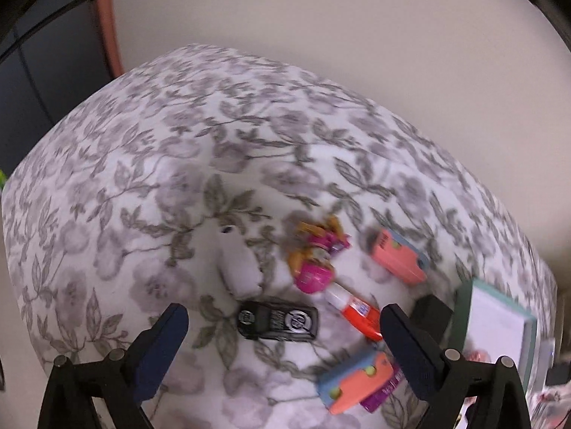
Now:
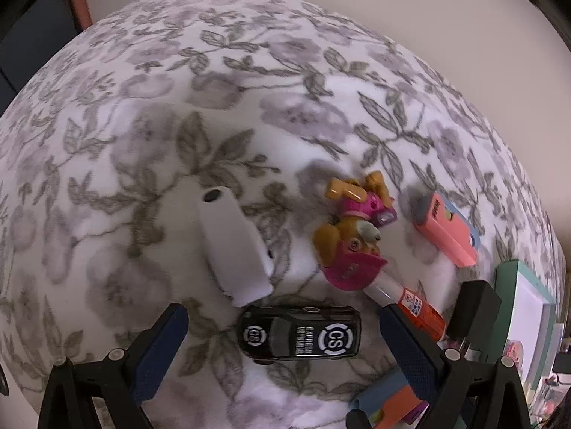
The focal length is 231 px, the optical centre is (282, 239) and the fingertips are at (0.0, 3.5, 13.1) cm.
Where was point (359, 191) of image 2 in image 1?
[319, 230]
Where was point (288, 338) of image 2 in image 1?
[267, 319]
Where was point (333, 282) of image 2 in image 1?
[300, 287]
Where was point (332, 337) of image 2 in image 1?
[295, 319]
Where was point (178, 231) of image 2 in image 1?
[202, 252]
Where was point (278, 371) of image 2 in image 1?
[261, 349]
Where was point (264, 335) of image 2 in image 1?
[252, 317]
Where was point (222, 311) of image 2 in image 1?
[227, 304]
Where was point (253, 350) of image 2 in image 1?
[244, 328]
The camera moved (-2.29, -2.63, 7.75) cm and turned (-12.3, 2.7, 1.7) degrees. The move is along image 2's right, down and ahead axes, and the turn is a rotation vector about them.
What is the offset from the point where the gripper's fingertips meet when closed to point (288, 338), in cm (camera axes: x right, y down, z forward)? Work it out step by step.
Same point in image 1: (267, 319)
Lens distortion: small
Without the rotation = (267, 319) rotated by (12.3, -2.7, -1.7) degrees = (259, 267)
Disparity in y = 267 − 338 = -71 px
Pixels from centre = 267 − 239 = 28 px
Depth = (focal length × move down − pixels from centre × move ahead) ÷ disparity = (231 × (-2.63) − 28 × 7.75) ÷ (-71) = (-607.53 − 217) ÷ (-71) = -824.53 ÷ (-71) = 11.6 cm
Right of the camera ≈ 0.3 cm
Down from the camera ≈ 5.3 cm
From the fingertips = (right, down, depth) − fingertips = (0.3, 5.3, 11.6) − (0.0, 3.5, 13.1) = (0.3, 1.8, -1.5) cm
Between the fingers? maybe
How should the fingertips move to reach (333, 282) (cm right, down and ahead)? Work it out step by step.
Same point in image 1: (300, 287)
Lens distortion: small
Without the rotation = (300, 287) rotated by (12.3, -2.7, -1.7) degrees = (289, 236)
Disparity in y = 236 − 282 = -46 px
Pixels from centre = 236 − 239 = -3 px
Depth = (focal length × move down − pixels from centre × move ahead) ÷ disparity = (231 × (-2.63) − (-3) × 7.75) ÷ (-46) = (-607.53 − (-23.25)) ÷ (-46) = -584.28 ÷ (-46) = 12.7 cm
Right of the camera = (x − centre x) × depth ÷ focal length = (333 − 282) × 12.7 ÷ 231 = 2.8 cm
Down from the camera = (y − centre y) × depth ÷ focal length = (282 − 239) × 12.7 ÷ 231 = 2.4 cm
From the fingertips = (right, down, depth) − fingertips = (2.8, 2.4, 12.7) − (0.0, 3.5, 13.1) = (2.8, -1.1, -0.4) cm
Between the fingers? maybe
